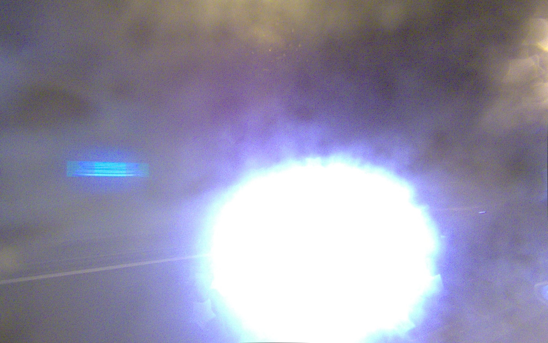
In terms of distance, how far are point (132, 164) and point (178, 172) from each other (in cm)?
95

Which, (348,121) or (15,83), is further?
(348,121)

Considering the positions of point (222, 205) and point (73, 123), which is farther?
point (222, 205)

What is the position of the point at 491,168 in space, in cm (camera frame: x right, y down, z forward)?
(1046, -23, 1369)

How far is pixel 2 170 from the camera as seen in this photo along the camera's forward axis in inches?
192

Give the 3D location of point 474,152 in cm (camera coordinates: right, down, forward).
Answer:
(931, -93, 1320)

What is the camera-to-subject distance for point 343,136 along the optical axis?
8.96 m

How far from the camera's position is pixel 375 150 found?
32.1ft

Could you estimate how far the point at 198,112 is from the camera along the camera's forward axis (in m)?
6.61

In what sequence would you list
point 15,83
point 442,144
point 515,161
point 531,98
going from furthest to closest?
point 515,161 > point 531,98 > point 442,144 > point 15,83

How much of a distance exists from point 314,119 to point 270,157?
1830mm

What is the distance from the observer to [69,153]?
5.38m

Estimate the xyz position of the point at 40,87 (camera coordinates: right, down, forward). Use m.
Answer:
(-4.27, -1.50, 5.09)

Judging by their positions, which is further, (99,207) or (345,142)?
(345,142)

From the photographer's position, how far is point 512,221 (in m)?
5.41

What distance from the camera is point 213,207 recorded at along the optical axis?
672 centimetres

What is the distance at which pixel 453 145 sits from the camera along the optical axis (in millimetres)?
12212

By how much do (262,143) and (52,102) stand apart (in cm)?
446

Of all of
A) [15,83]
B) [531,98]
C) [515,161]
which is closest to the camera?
[15,83]

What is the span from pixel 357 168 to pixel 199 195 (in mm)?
5315

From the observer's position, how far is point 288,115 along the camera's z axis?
7925 mm

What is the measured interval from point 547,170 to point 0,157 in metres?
24.6

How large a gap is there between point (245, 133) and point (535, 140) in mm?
17675
